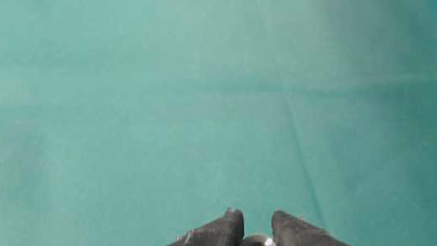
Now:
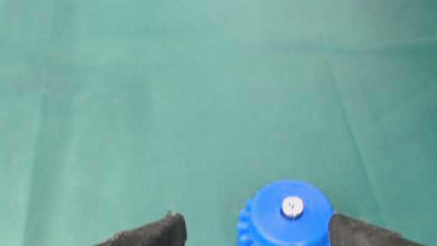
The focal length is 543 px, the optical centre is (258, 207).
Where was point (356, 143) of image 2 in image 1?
[325, 225]
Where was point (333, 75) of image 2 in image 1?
[294, 126]
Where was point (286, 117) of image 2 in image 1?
[231, 187]
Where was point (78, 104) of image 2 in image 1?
out of view
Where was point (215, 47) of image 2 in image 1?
[140, 83]
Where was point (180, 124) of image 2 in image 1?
[85, 197]
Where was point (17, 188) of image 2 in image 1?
out of view
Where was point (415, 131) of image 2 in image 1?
[402, 207]
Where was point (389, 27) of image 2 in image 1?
[364, 59]
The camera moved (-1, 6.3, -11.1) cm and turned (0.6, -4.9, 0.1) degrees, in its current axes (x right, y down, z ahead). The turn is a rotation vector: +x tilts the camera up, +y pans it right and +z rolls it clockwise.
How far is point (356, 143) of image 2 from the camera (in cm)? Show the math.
In image 1: (325, 225)
Lens distortion: small
Without the rotation = (325, 225) rotated by (-0.6, 4.9, -0.1) degrees = (373, 231)
Parallax in y = 231 - 143 = 88 px
Pixels from centre = 231 - 207 = 24 px
Depth = (focal length * move down - pixels from centre * move ahead) / parallax = (543 * 6.3 - 24 * (-11.1)) / 88 = (3420.9 - (-266.4)) / 88 = 3687.3 / 88 = 41.9 cm
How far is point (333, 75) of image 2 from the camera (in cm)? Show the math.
In image 1: (294, 126)
Lens distortion: small
Without the rotation = (294, 126) rotated by (-0.6, 4.9, -0.1) degrees = (341, 131)
Parallax in y = 131 - 75 = 56 px
Pixels from centre = 131 - 207 = -76 px
Depth = (focal length * move down - pixels from centre * move ahead) / parallax = (543 * 6.3 - (-76) * (-11.1)) / 56 = (3420.9 - 843.6) / 56 = 2577.3 / 56 = 46.0 cm
